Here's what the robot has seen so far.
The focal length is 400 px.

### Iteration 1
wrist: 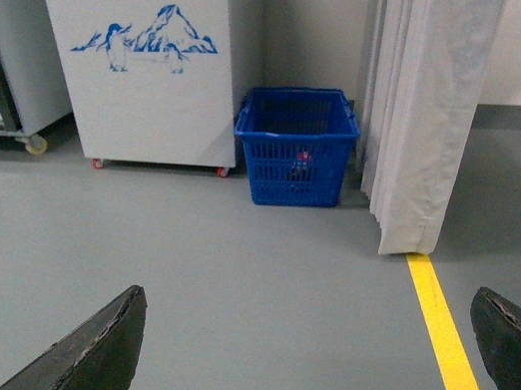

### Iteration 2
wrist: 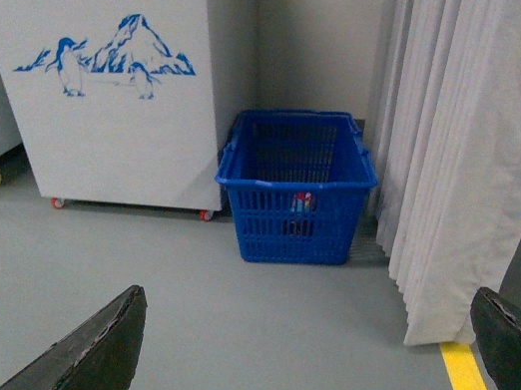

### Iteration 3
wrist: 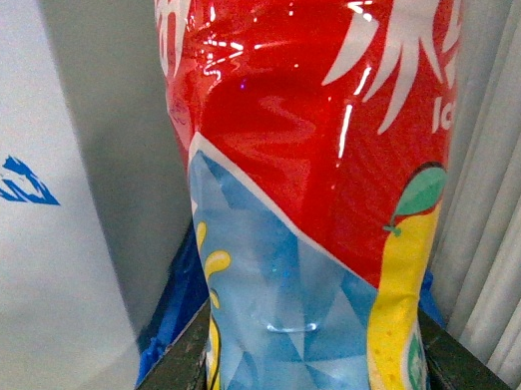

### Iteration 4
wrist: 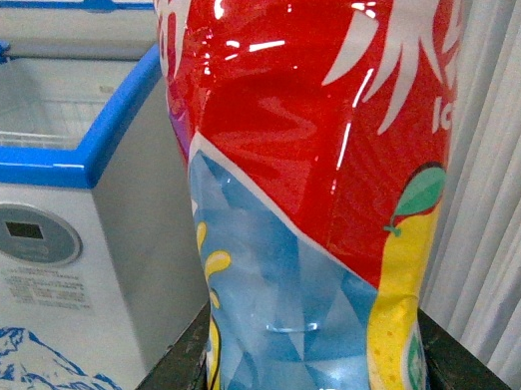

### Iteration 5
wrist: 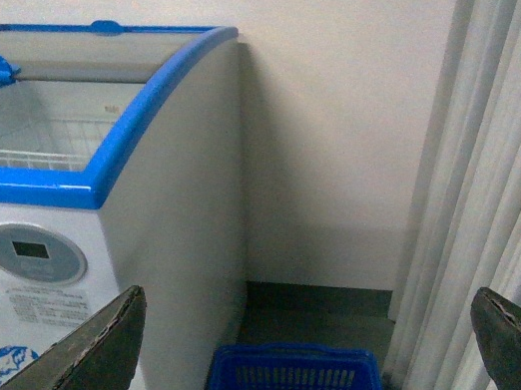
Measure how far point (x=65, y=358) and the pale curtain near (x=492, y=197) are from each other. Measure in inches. 20.6 inches.
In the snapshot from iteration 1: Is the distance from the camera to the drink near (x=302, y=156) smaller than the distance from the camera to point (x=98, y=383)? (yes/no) No.
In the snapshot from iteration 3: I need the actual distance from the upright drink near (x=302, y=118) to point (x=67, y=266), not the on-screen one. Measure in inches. 15.5 inches.
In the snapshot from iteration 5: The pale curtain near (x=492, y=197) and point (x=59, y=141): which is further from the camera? Point (x=59, y=141).
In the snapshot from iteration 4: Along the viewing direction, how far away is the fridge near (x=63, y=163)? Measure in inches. 13.3 inches.
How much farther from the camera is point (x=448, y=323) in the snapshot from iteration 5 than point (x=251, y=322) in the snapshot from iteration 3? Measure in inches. 21.2 inches.
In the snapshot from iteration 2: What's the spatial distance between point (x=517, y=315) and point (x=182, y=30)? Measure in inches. 32.6 inches.
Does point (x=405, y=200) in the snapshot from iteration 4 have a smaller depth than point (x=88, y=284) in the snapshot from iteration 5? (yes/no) Yes.
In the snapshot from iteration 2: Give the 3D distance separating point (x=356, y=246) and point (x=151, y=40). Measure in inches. 25.8 inches.
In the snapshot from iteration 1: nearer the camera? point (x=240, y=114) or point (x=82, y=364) Point (x=82, y=364).
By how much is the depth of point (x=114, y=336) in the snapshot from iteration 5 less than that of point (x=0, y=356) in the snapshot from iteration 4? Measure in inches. 16.5 inches.
